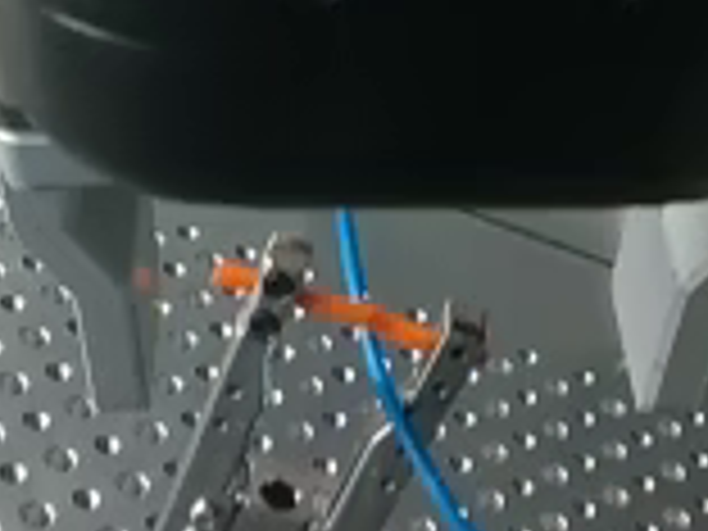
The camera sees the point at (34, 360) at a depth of 37.9 cm.
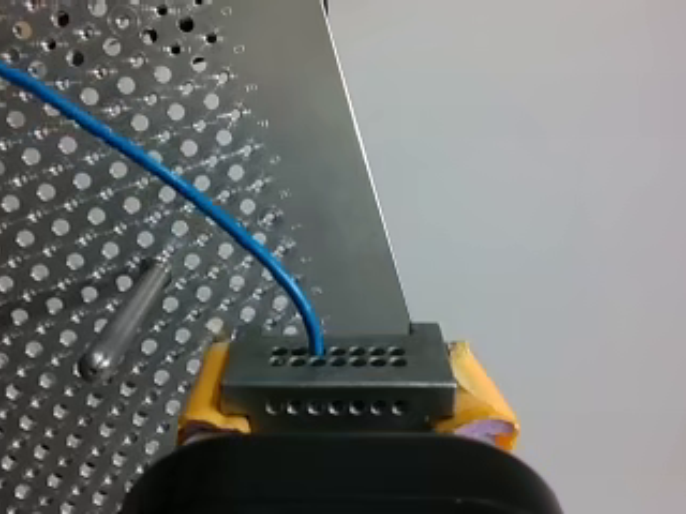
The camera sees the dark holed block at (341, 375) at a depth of 11.3 cm.
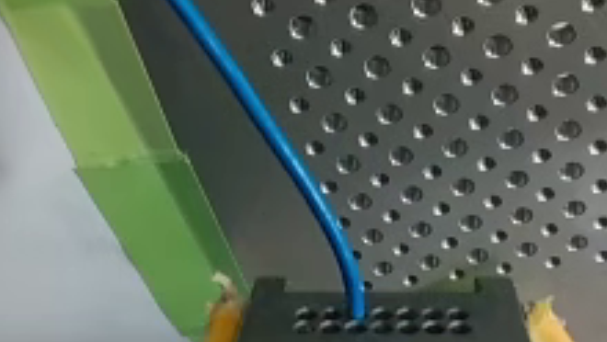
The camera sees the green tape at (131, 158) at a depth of 31.6 cm.
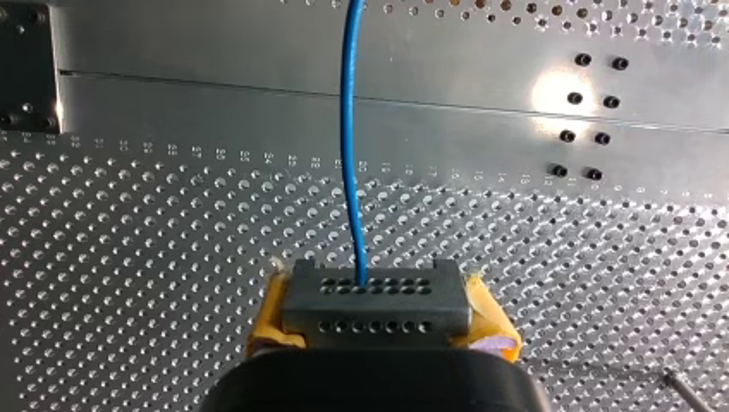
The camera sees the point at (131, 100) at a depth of 42.2 cm.
